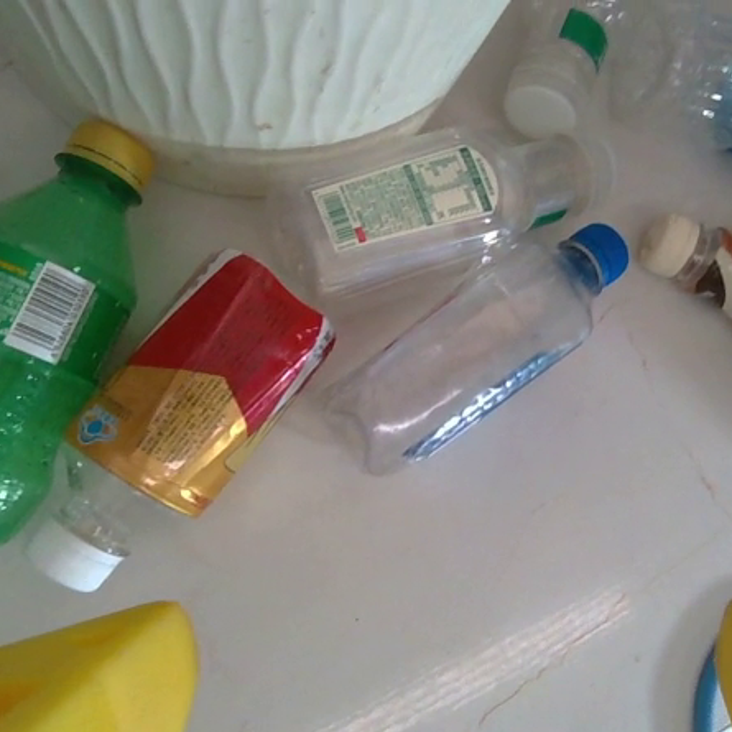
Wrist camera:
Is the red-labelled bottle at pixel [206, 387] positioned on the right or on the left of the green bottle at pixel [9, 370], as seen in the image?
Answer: right
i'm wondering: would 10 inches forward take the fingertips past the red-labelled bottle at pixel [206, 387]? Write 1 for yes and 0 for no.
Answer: 1
